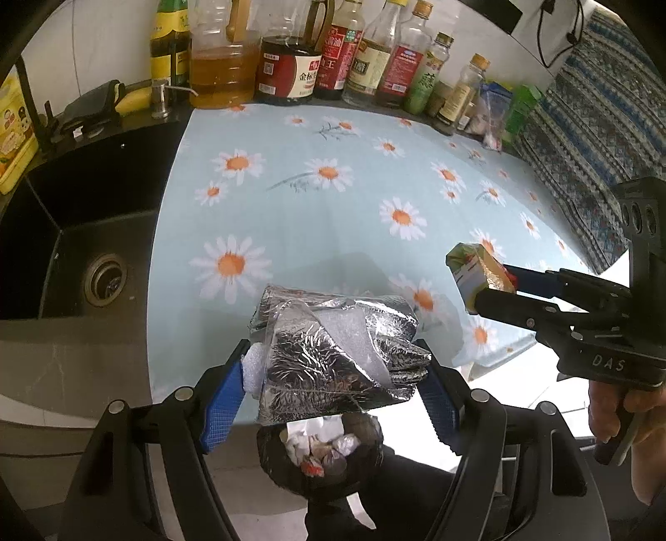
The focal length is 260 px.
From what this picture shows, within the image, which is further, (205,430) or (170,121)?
(170,121)

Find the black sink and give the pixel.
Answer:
(83, 232)

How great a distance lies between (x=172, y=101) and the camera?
279 mm

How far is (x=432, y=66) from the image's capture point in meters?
0.348

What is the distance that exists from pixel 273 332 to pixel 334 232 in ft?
0.534

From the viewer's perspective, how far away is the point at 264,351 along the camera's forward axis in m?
0.096

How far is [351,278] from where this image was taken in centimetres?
22.3

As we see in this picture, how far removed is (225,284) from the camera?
0.193 meters

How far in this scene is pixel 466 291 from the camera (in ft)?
0.494

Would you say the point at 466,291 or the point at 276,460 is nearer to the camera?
the point at 466,291

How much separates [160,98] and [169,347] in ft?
1.208

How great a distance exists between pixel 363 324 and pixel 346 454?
0.544m

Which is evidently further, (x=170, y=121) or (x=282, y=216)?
(x=170, y=121)

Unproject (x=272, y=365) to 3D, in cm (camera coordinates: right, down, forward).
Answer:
(-2.4, 3.4, 9.3)

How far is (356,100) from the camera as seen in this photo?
385 mm

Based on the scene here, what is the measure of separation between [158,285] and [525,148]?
3.085ft

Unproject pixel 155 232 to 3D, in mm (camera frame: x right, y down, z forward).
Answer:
(-165, -43, 194)

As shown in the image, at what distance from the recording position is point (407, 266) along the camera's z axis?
0.245 metres
